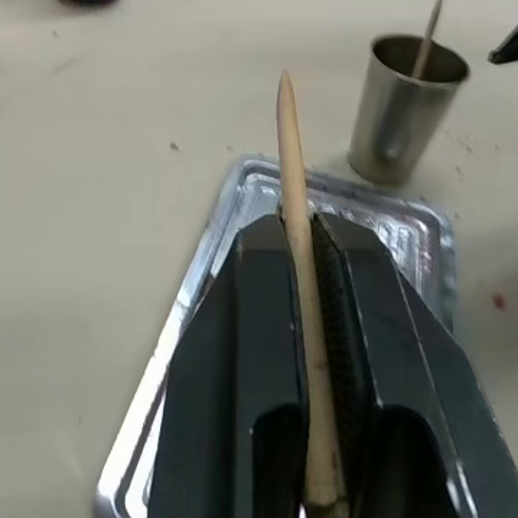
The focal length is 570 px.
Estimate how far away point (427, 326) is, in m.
0.068
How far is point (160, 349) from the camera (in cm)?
26.3
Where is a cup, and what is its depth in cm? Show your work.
Location: (406, 107)
Edge pixels: (355, 171), (431, 40)
Size in pixels = sqrt((431 - 355)^2 + (171 - 40)^2) = 151 px
Actual size ≈ 9.8 cm
Depth = focal length * actual size / size in pixels = 570 * 9.8 / 151 = 37.0 cm
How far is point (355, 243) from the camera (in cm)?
8.0
